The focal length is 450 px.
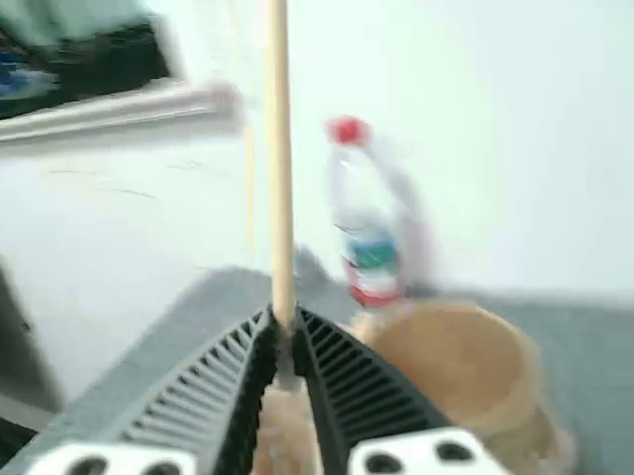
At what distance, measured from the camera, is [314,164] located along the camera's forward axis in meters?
0.530

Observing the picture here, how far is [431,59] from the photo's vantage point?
0.428 meters

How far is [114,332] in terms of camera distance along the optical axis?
88.4cm

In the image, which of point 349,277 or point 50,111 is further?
point 50,111

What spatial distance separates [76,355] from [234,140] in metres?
0.720

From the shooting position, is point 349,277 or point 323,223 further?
point 323,223

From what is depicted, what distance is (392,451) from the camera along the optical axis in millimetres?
73

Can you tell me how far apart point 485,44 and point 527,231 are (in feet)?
0.639

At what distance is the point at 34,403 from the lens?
1.219 metres

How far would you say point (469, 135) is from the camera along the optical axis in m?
0.449

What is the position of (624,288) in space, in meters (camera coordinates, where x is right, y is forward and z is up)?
(0.320, 0.464, -0.052)

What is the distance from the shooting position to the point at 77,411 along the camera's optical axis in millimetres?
474

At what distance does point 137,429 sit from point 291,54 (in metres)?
0.455

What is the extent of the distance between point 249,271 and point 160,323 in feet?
0.456

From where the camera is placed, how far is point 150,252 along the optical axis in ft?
2.369

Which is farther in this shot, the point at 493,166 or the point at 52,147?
the point at 52,147

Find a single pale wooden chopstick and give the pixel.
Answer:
[278,178]

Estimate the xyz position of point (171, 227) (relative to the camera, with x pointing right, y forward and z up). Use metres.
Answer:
(-0.216, 0.672, 0.017)
